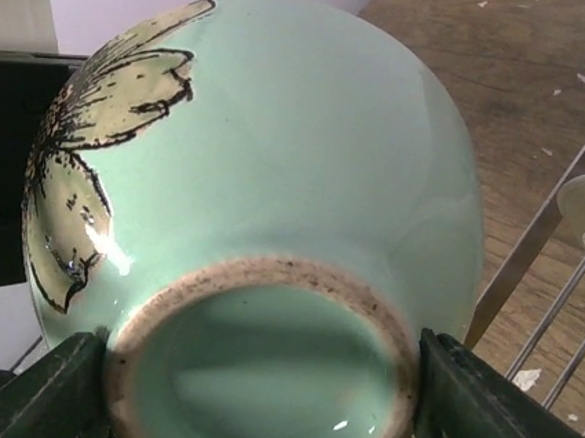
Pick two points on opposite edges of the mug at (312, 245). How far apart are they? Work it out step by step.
True span ≈ 9.3 cm
Endpoints: (26, 259), (482, 238)
Apparent span = √((482 - 26)² + (259 - 238)²) = 456 px
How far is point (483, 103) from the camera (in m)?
0.46
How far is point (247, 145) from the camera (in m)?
0.09
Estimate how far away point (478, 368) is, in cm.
7.7
